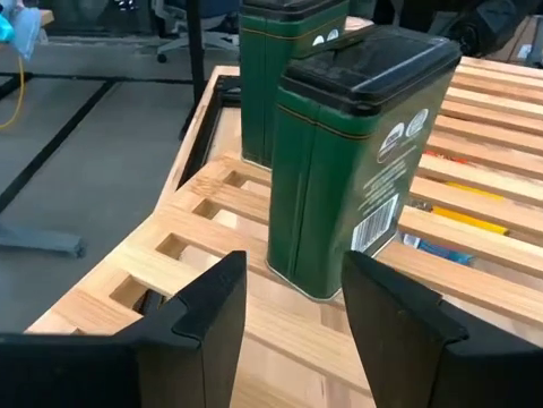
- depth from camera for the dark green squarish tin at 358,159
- 103 mm
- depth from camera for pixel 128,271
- 147 mm
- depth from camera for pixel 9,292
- 1179 mm
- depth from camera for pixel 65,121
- 2041 mm
